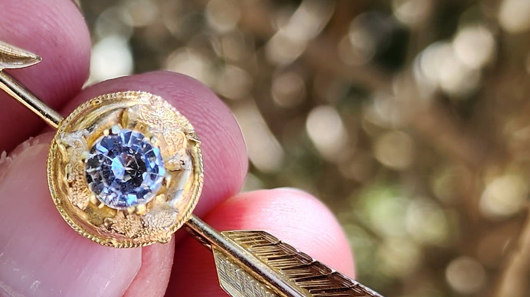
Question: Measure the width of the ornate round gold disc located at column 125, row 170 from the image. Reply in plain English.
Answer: Somewhere near 16mm.

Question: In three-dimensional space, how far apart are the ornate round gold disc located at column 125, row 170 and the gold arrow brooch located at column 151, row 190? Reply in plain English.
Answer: Estimated: 3mm.

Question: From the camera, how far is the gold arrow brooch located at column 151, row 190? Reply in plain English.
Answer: Its depth is about 126mm.

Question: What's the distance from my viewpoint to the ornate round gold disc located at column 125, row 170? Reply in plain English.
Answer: Roughly 125mm from the viewpoint.

